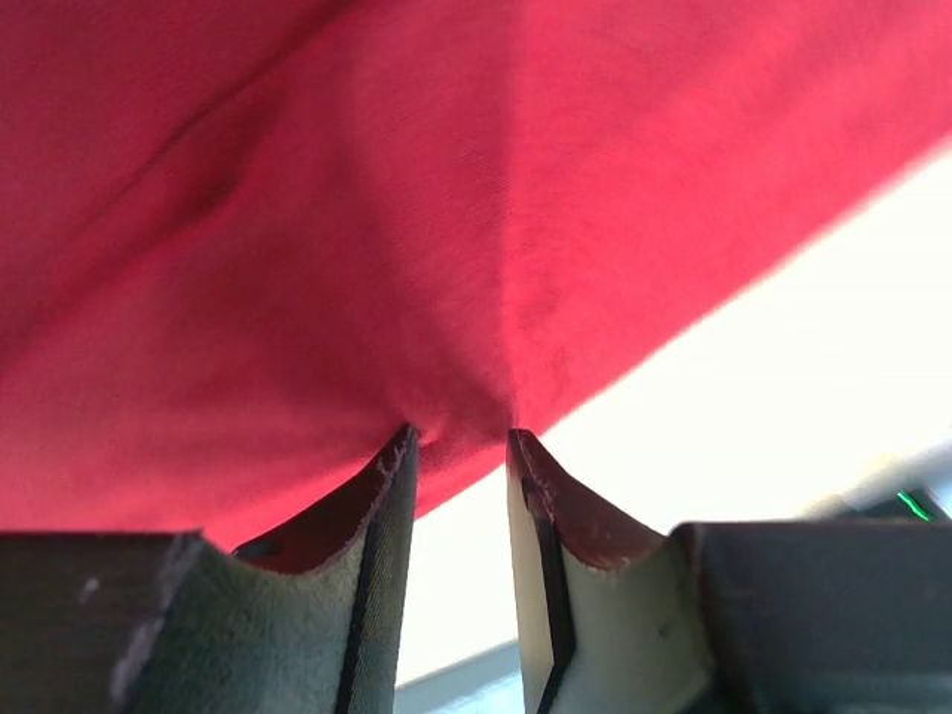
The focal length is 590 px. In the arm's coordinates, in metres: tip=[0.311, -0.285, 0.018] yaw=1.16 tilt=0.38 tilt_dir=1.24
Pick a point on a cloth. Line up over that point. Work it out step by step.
Cloth: pixel (305, 226)
Spot straight below the gripper: (456, 416)
Gap right in the image: about -0.025 m
Gap up in the image: about 0.057 m
Image right, in the arm's axes = (cos(yaw), sin(yaw)) = (cos(1.16), sin(1.16)) = (0.399, 0.917)
Image up, in the arm's axes = (-sin(yaw), cos(yaw)) = (-0.917, 0.399)
Move = gap right * image right + gap up * image up = -0.025 * (0.399, 0.917) + 0.057 * (-0.917, 0.399) = (-0.062, 0.000) m
Goal = tip + move = (0.311, -0.285) + (-0.062, 0.000) = (0.249, -0.285) m
Length of the move = sqrt((-0.062)^2 + 0.000^2) = 0.062 m
Lined up already (within 0.02 m)? 0.062 >= 0.02, so no
